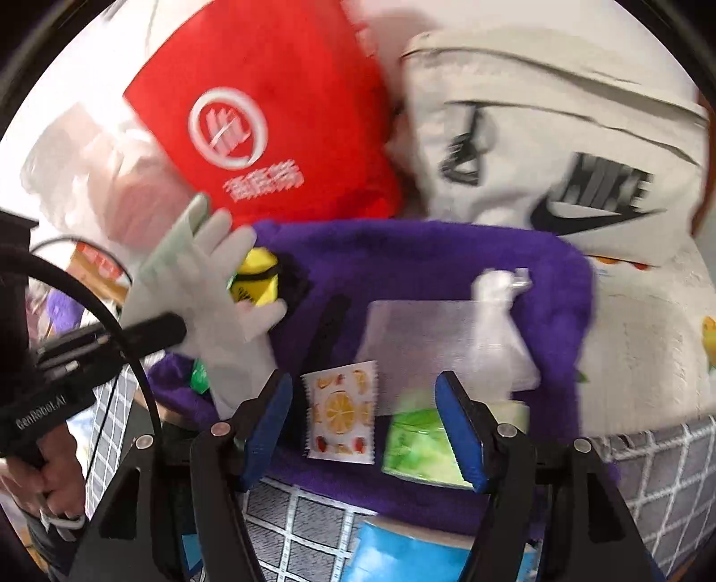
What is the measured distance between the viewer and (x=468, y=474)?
2.77 inches

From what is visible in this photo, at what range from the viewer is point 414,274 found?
9.14 inches

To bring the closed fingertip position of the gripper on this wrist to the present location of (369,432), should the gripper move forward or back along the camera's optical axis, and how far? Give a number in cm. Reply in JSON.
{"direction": "forward", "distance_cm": 2.7}

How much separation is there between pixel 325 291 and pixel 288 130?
0.482 ft

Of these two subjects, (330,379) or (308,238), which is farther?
(308,238)

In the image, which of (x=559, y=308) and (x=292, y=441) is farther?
(x=292, y=441)

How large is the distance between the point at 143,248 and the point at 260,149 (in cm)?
21.2

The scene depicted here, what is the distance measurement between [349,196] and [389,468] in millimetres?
215

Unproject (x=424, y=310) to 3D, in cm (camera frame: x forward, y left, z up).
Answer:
(19.8, -4.4, -0.4)

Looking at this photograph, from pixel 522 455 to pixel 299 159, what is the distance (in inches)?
9.56

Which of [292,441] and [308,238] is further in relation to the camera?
[308,238]

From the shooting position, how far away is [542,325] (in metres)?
0.163

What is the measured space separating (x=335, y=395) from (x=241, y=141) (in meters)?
0.225

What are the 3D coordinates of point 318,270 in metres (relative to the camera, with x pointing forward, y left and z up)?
(0.269, 0.045, 0.034)

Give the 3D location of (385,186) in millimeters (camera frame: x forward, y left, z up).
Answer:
(233, -20, 107)

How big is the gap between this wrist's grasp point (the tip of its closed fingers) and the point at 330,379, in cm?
6.4

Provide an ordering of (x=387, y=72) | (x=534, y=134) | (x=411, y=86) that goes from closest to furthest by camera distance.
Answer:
(x=534, y=134) → (x=411, y=86) → (x=387, y=72)

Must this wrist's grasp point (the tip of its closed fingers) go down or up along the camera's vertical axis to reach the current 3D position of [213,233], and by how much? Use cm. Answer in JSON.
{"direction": "up", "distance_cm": 7.5}

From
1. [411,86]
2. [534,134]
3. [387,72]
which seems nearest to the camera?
[534,134]

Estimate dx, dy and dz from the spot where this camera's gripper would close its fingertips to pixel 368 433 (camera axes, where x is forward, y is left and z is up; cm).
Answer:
(2.7, -0.1, -4.2)

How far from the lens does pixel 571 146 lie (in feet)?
0.420

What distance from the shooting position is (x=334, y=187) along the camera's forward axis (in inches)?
8.94

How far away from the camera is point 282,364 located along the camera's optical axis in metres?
0.225

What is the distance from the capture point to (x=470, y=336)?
0.580 feet

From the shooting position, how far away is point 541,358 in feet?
0.504

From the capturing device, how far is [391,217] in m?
0.251

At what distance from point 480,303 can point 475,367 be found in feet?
0.163
